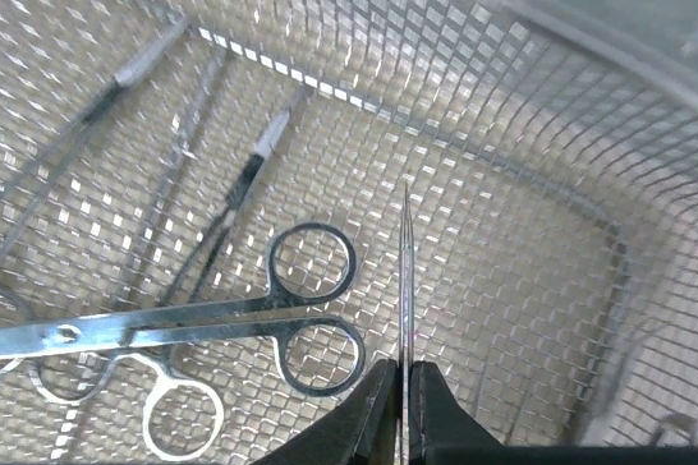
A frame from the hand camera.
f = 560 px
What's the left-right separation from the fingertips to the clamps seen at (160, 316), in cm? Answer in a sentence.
The left/right displacement of the clamps seen at (160, 316) relative to the tool tip is 7.9 cm to the left.
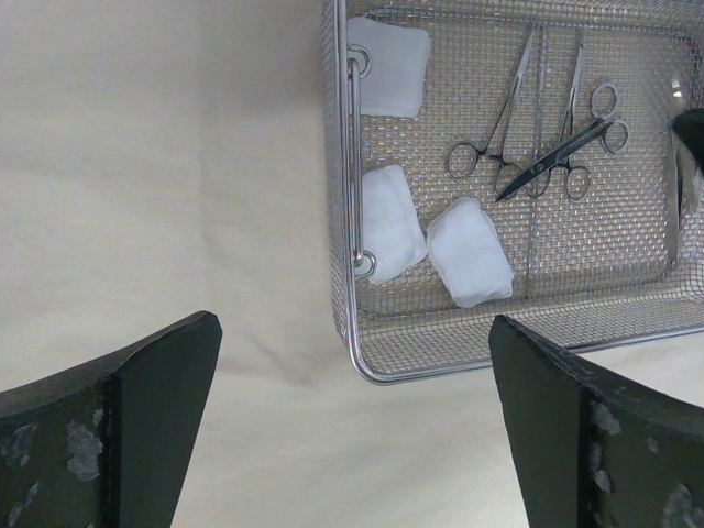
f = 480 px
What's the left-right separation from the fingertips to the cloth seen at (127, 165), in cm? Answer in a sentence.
The left/right displacement of the cloth seen at (127, 165) relative to the tool tip is 14.0 cm to the left.
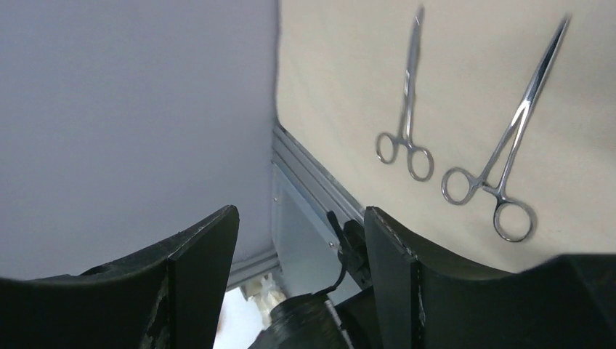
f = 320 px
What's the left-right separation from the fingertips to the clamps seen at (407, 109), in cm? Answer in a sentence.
The left/right displacement of the clamps seen at (407, 109) relative to the tool tip is 7.8 cm to the right.
